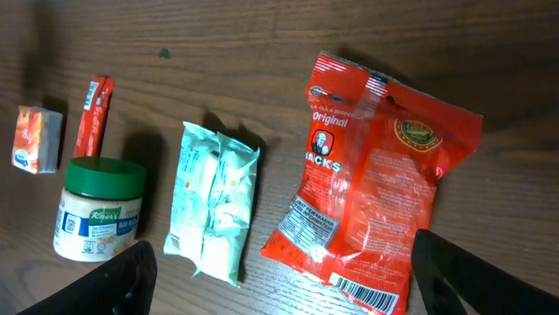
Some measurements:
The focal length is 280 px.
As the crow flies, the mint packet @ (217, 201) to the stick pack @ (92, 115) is 202 mm.
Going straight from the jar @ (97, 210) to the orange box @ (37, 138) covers 164 mm.
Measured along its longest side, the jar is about 94 mm.
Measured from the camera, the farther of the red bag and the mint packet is the mint packet.
